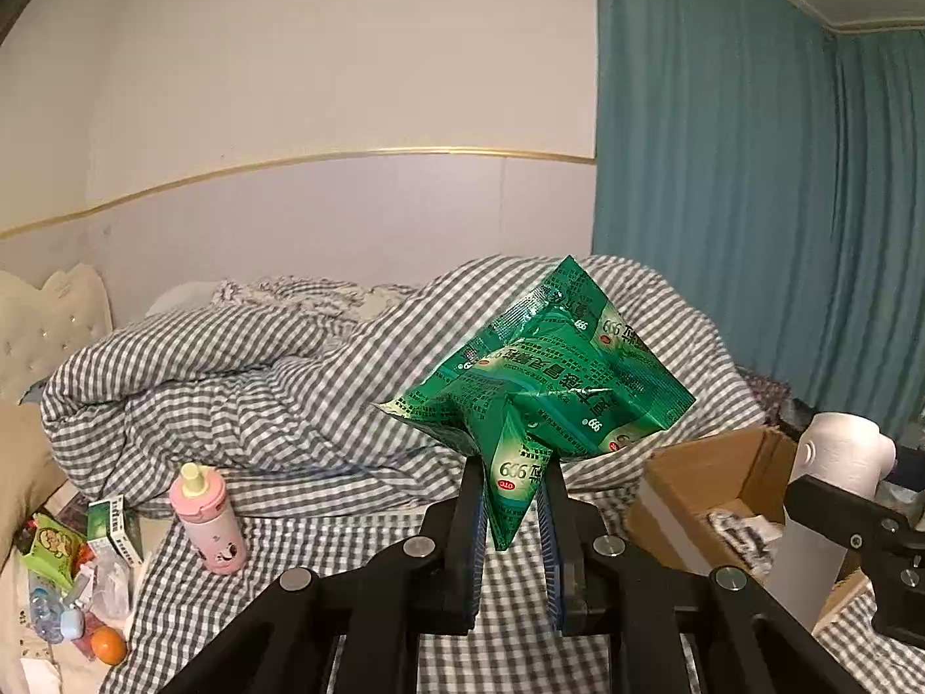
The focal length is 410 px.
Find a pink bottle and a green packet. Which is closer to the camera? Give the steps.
Pink bottle: pixel (208, 519), depth: about 36.3 cm
Green packet: pixel (544, 370), depth: about 10.4 cm
Depths: 10.4 < 36.3
Closer: green packet
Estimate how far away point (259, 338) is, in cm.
55.9
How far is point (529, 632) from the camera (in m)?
0.377
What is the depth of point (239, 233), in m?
1.079
